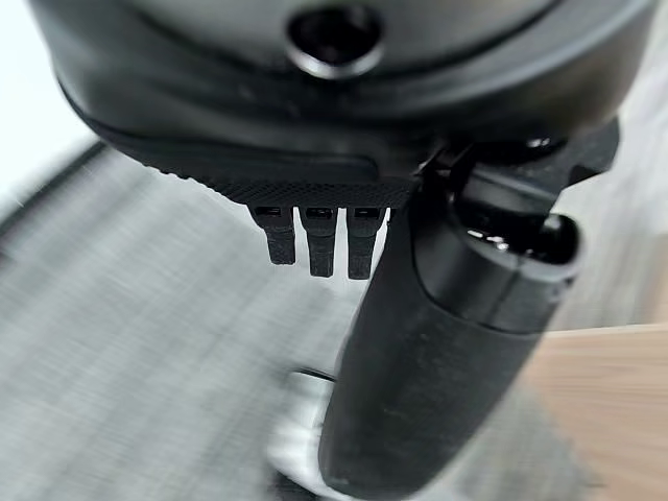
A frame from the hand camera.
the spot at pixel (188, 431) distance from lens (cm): 53.4
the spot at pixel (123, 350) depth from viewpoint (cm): 52.8
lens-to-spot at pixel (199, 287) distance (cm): 57.8
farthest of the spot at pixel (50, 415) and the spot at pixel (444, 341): spot at pixel (50, 415)
